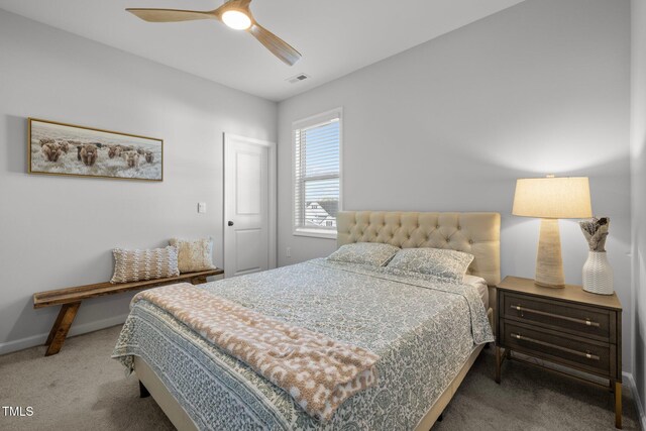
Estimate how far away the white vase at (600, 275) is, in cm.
173.1
